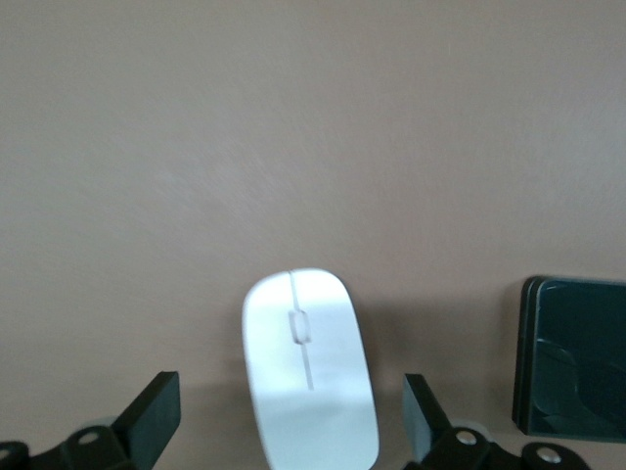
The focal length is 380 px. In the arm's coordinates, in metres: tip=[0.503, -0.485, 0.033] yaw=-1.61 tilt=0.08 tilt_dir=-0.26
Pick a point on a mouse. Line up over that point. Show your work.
Mouse: at (311, 394)
Spot straight below the gripper: (294, 364)
Gap right in the picture ≈ 0.008 m
Gap up in the picture ≈ -0.015 m
Picture right, in the arm's axes = (cos(yaw), sin(yaw)) = (cos(-1.61), sin(-1.61)) = (-0.039, -0.999)
Picture up, in the arm's axes = (-sin(yaw), cos(yaw)) = (0.999, -0.039)
Move = gap right * picture right + gap up * picture up = 0.008 * (-0.039, -0.999) + (-0.015) * (0.999, -0.039) = (-0.015, -0.007) m
Goal = tip + move = (0.503, -0.485) + (-0.015, -0.007) = (0.488, -0.492) m
Distance to move = sqrt((-0.015)^2 + (-0.007)^2) = 0.017 m
Already lined up (within 0.02 m)? 0.017 < 0.02, so yes
